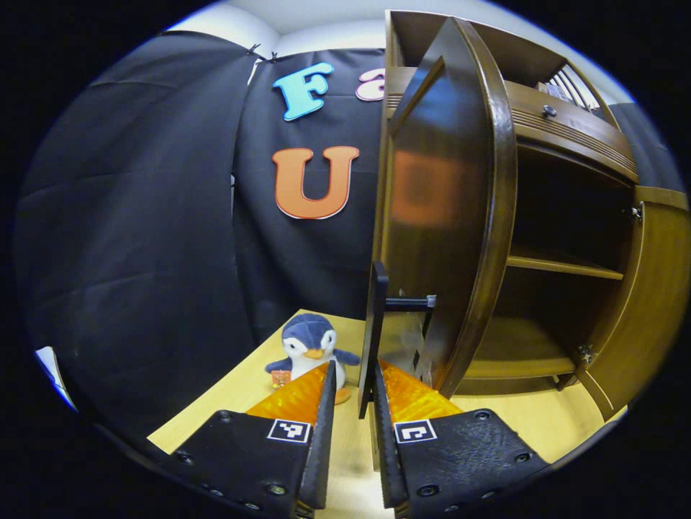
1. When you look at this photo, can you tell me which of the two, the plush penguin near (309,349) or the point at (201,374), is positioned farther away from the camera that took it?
point at (201,374)
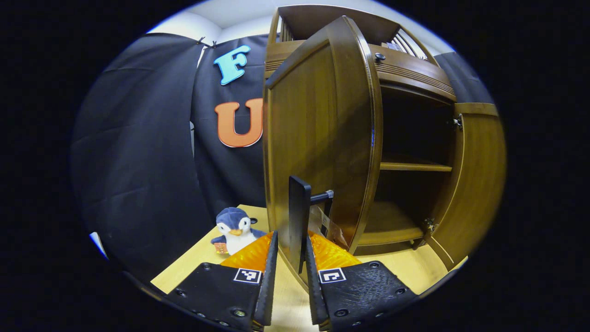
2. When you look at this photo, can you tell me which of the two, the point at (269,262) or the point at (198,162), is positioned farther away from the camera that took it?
point at (198,162)
